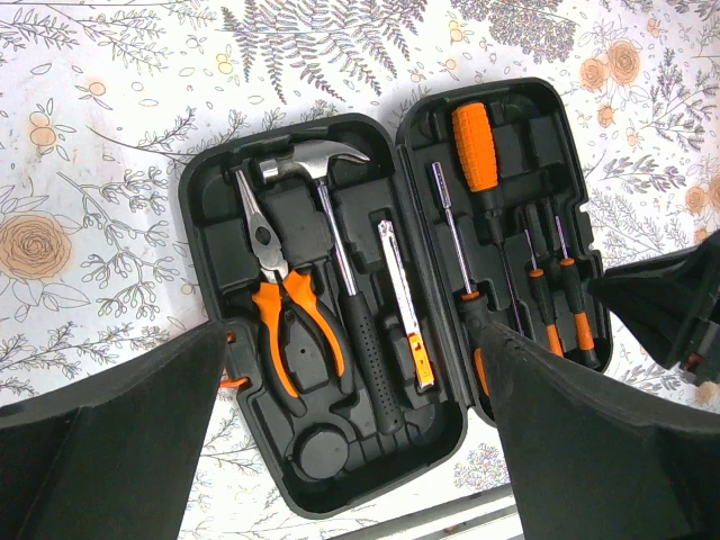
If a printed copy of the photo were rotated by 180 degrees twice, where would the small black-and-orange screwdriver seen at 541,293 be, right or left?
right

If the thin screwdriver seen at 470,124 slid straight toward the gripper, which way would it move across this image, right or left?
left

